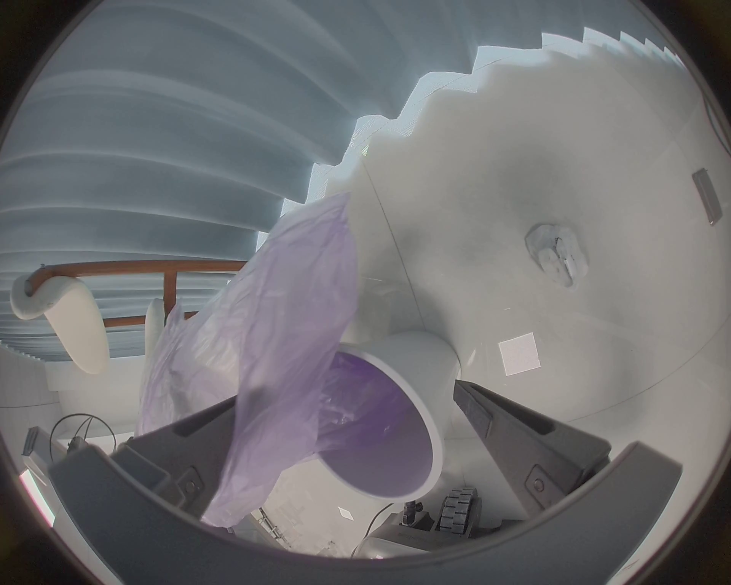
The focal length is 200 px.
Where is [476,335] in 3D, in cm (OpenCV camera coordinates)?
(21.3, 8.1, 34.7)

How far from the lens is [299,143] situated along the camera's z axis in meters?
0.389

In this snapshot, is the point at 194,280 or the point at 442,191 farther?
the point at 194,280

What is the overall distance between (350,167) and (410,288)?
0.382 meters

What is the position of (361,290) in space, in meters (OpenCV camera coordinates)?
(-0.010, -0.006, 0.488)

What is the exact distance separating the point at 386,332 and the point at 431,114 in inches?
21.58

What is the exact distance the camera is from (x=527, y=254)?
0.285m

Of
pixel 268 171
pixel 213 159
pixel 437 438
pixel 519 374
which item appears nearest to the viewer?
pixel 437 438

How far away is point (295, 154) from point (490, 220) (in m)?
0.540

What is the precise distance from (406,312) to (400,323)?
3.0 centimetres

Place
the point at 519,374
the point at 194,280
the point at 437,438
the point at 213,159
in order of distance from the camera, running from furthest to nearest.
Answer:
the point at 194,280
the point at 213,159
the point at 519,374
the point at 437,438

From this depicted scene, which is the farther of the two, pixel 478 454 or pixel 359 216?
pixel 359 216

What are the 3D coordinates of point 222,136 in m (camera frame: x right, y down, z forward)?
(-0.349, -0.381, 0.336)

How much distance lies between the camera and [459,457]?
327mm

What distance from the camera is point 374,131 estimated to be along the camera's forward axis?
0.460 meters

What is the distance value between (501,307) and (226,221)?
2.714 ft

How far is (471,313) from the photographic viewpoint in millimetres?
352

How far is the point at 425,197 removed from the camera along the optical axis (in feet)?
1.281

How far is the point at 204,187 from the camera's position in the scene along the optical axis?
463 mm

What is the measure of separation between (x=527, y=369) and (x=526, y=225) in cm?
25.9

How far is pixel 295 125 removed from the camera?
13.77 inches

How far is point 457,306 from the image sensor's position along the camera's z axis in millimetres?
367

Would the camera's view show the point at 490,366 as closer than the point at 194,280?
Yes
